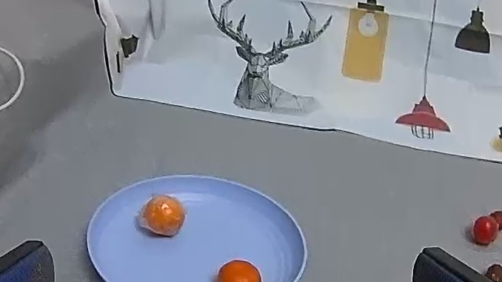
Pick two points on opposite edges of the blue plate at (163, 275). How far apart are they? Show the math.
True span: about 20.1 cm
Opposite edges: (88, 249), (306, 249)
Span in the image = 306 - 88 = 218 px
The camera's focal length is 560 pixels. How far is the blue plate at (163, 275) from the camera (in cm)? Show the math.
Distance = focal length * true span / span in the image = 560 * 20.1 / 218 = 51.6 cm
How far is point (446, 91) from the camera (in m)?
0.805
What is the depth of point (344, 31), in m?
0.840
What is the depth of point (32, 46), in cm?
58.7
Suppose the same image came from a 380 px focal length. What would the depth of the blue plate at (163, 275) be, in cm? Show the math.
Distance = focal length * true span / span in the image = 380 * 20.1 / 218 = 35.0 cm
